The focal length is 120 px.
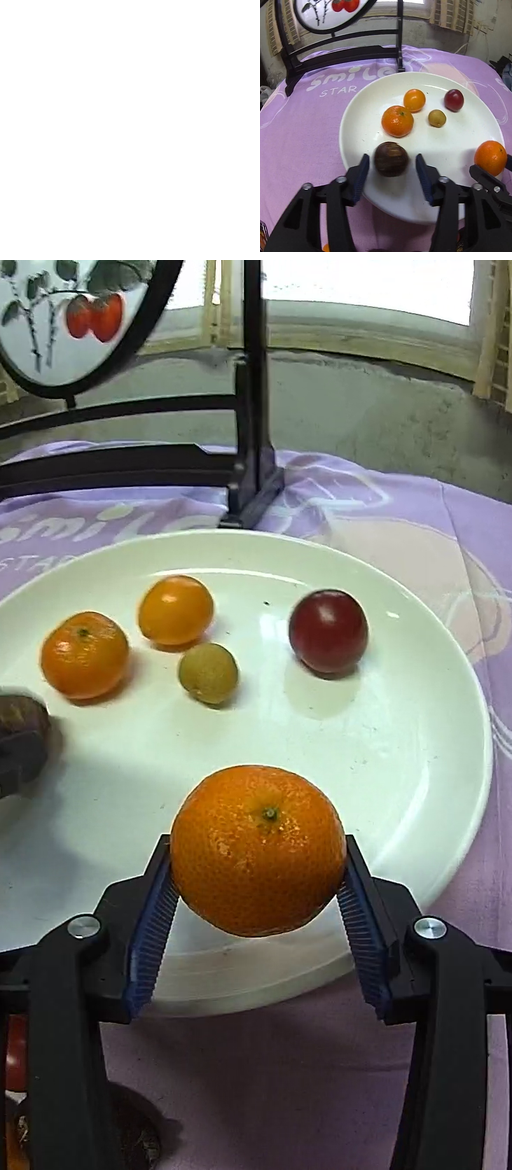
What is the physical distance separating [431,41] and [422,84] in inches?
32.07

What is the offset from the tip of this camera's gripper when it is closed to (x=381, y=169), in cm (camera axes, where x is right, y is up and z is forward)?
(-1.2, -0.8, -1.5)

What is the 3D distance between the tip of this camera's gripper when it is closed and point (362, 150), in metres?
0.043

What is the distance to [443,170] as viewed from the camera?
5.32 inches

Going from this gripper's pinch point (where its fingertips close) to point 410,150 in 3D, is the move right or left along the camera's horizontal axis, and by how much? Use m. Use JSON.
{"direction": "right", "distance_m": 0.027}

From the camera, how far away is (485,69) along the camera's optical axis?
11.89 inches

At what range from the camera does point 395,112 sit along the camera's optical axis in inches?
5.93

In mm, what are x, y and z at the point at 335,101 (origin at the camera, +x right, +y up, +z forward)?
(-100, 48, 217)

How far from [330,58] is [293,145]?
9.92 inches

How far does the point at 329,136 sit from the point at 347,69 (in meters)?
0.212

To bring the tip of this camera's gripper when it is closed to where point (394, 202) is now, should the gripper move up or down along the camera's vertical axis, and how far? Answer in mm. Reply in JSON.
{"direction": "down", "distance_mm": 41}

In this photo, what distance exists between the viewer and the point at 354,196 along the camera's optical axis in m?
0.063

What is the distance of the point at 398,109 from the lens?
152mm

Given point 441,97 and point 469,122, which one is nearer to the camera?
point 469,122

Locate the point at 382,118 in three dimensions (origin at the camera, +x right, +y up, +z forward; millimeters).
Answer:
(-5, 10, 158)

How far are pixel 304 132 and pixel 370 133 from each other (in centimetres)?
12.7

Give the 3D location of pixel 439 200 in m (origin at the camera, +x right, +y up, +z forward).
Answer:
(0.033, -0.047, 0.060)

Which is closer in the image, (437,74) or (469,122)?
(469,122)

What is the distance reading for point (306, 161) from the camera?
5.92 inches

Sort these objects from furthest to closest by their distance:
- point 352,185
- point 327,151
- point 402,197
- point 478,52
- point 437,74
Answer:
point 478,52
point 437,74
point 327,151
point 402,197
point 352,185

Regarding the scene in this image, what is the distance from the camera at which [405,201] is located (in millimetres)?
111

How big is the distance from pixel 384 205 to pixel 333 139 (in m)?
0.125

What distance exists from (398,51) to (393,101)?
5.59 inches

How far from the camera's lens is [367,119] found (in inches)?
7.13

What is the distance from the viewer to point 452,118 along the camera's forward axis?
18.6 cm

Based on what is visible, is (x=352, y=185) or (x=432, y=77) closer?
(x=352, y=185)

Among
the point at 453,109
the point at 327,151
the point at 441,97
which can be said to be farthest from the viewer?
the point at 441,97
